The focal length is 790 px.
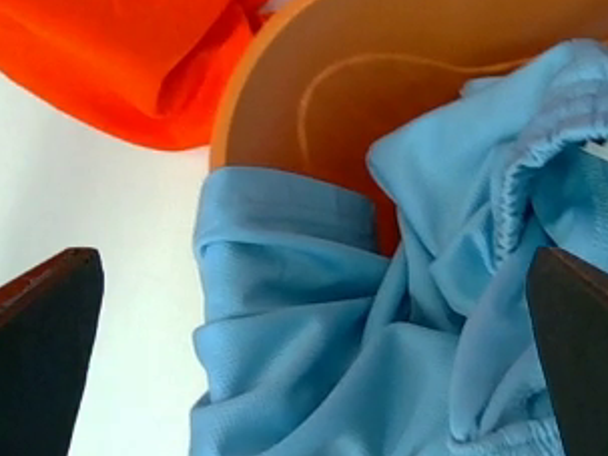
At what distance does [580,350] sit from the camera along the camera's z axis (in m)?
0.123

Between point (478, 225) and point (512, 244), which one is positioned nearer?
point (512, 244)

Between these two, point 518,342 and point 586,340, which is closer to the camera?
point 586,340

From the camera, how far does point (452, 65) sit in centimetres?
37.4

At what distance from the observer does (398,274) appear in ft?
1.157

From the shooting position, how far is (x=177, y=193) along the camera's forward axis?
526mm

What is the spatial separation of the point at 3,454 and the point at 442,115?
0.853 feet

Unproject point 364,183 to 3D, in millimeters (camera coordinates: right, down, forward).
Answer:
(30, -22, 387)

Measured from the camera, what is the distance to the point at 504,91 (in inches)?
12.48

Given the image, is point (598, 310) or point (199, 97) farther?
point (199, 97)

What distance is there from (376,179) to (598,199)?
0.362 feet

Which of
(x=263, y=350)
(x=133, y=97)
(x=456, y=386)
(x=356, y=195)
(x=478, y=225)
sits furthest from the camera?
(x=133, y=97)

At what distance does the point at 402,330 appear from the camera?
1.039ft

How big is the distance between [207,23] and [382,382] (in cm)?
24.2

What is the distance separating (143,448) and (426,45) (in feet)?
1.019

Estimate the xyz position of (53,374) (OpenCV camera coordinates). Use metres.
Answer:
(-0.039, 0.023, 0.126)

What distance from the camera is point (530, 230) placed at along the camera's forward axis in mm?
283

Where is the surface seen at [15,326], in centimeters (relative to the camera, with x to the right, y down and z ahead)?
(-4.0, 1.3, 11.0)

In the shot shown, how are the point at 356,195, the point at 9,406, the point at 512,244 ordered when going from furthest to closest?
1. the point at 356,195
2. the point at 512,244
3. the point at 9,406

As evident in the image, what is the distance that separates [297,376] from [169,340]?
230 mm

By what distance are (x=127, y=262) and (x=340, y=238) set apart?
224 millimetres

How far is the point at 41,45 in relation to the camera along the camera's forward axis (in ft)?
1.261

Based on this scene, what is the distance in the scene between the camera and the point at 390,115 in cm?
38.1
